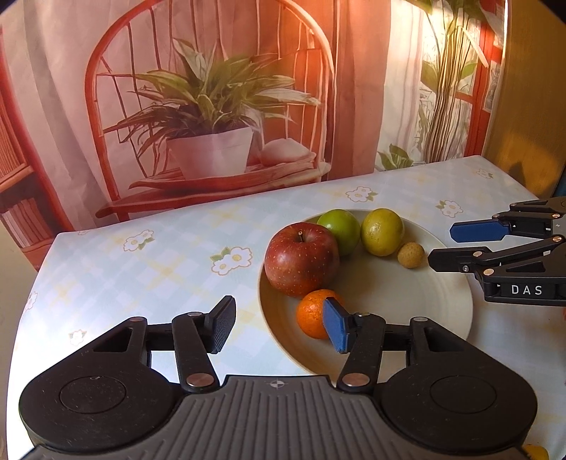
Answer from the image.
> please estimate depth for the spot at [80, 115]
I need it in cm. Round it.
27
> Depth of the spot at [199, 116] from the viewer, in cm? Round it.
34
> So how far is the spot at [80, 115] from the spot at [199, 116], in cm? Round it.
19
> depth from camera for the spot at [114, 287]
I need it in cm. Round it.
24
